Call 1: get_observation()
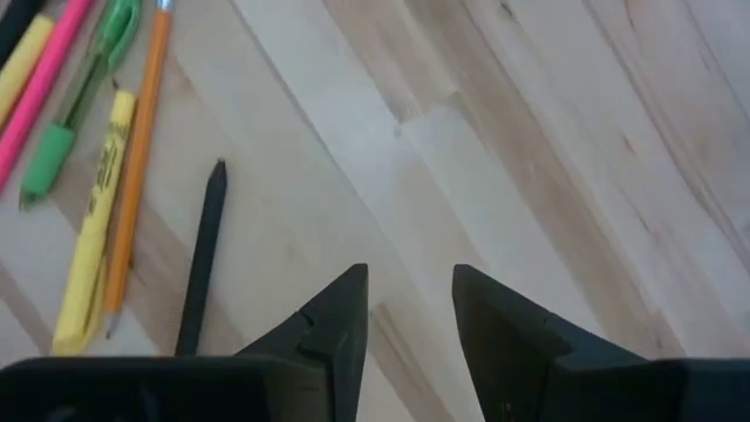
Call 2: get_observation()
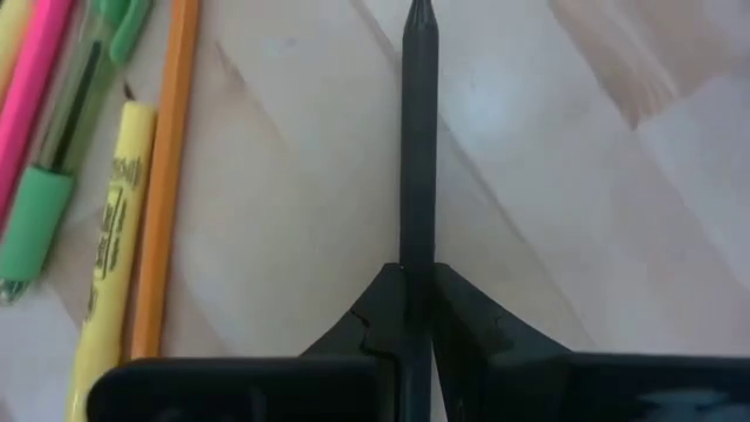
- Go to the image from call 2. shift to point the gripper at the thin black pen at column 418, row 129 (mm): 1 right, 40 up
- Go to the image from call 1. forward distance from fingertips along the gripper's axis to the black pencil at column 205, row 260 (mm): 83
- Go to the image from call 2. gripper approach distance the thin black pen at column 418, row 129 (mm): 10
